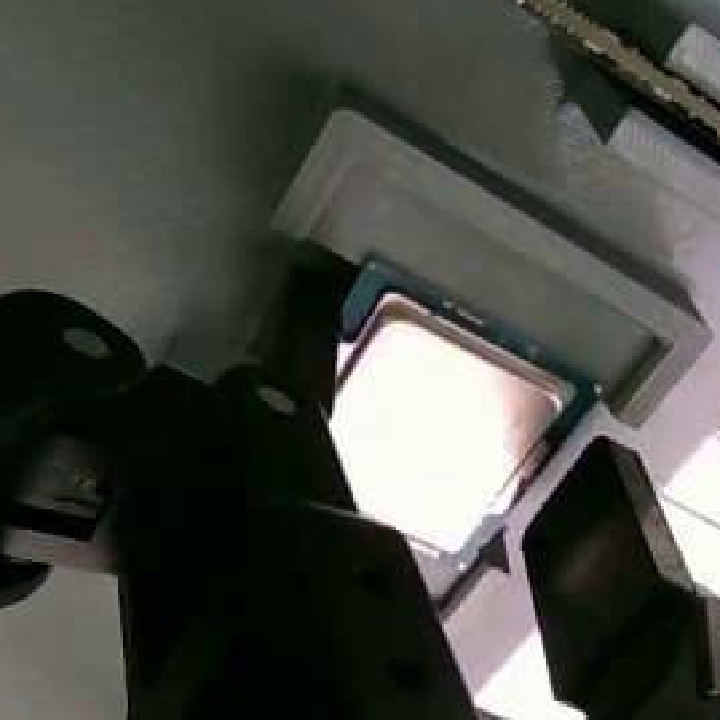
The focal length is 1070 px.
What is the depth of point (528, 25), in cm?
13.0
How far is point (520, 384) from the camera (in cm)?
14.2
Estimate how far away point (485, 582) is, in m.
0.165
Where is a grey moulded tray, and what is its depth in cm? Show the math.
Position in the image: (384, 191)
Opposite edges: (309, 156), (688, 367)
Size in pixels = sqrt((688 - 309)^2 + (367 - 156)^2) = 434 px
Actual size: about 5.8 cm
Distance = focal length * actual size / size in pixels = 1070 * 5.8 / 434 = 14.3 cm
